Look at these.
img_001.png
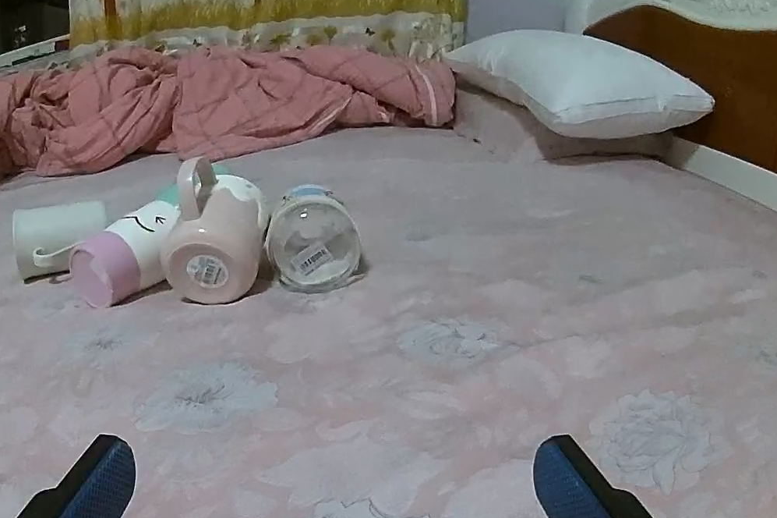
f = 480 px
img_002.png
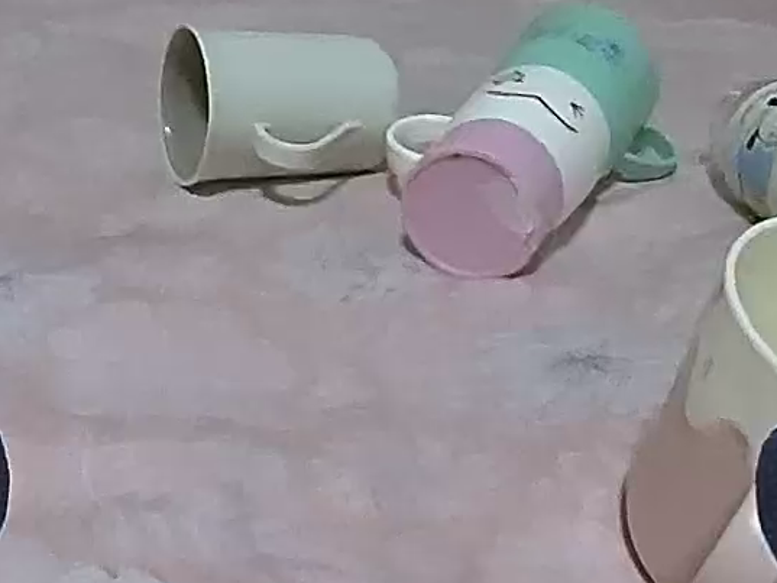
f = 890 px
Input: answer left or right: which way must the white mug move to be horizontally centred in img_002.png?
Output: right
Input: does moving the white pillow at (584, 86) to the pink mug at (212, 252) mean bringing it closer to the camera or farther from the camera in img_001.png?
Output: closer
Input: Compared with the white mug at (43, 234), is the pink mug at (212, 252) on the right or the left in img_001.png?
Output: right
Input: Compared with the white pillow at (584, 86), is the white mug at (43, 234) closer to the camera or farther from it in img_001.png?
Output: closer
